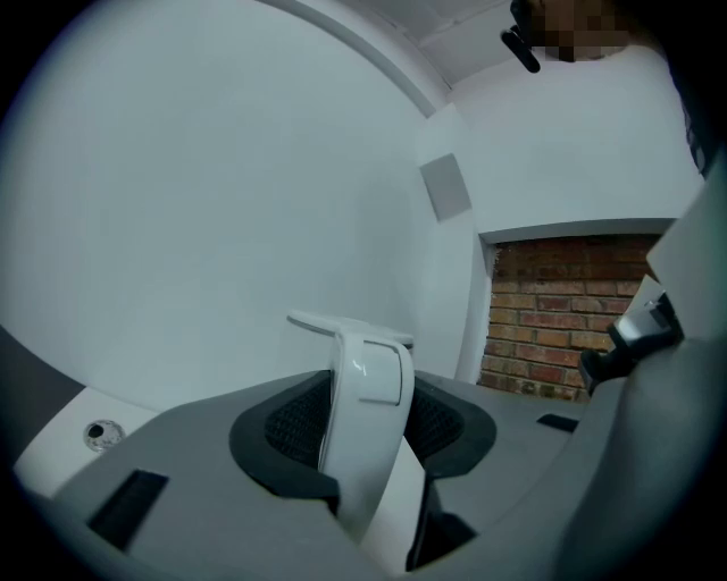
the spot at 393,434/the spot at 397,268 farther from lens	The spot at 397,268
deeper object, the spot at 217,209 vs the spot at 484,250	The spot at 484,250
depth to the spot at 444,300	50 cm
closest to lens, the spot at 387,159 or the spot at 215,201	The spot at 215,201
